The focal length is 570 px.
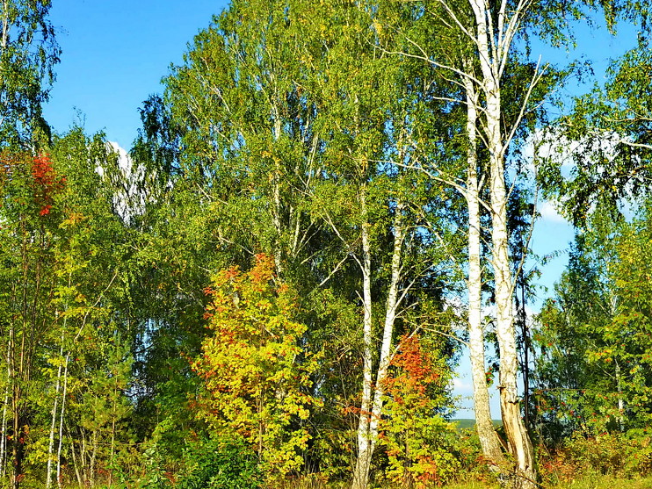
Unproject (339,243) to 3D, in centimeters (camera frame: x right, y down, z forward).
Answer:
(40, -2, 1788)

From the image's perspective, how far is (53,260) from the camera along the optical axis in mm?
13228

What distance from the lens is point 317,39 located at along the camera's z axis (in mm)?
16949

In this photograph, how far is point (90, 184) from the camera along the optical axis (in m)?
16.4

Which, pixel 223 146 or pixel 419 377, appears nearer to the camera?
pixel 419 377

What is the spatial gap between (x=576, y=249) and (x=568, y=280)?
2.55m

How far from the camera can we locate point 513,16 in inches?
439

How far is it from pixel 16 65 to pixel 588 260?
74.4 feet

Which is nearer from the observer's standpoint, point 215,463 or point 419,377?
point 215,463

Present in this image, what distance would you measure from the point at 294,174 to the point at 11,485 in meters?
10.6

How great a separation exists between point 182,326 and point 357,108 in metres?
9.32

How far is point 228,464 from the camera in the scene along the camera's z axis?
7.93 m

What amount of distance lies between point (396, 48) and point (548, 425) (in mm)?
12419

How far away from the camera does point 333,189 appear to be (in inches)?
569

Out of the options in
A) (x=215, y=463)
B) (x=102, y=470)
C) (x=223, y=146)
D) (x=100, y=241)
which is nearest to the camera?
(x=215, y=463)

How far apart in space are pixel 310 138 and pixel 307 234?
3.06 m

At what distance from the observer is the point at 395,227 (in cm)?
1390

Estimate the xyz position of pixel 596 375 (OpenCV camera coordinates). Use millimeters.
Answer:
(10008, 4900, 21723)

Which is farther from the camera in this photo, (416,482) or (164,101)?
(164,101)

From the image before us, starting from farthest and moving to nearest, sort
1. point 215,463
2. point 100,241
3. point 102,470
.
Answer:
point 100,241, point 102,470, point 215,463

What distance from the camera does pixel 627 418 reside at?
37.7 ft

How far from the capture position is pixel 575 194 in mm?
11892

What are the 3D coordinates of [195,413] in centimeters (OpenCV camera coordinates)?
(-342, 444, 1442)
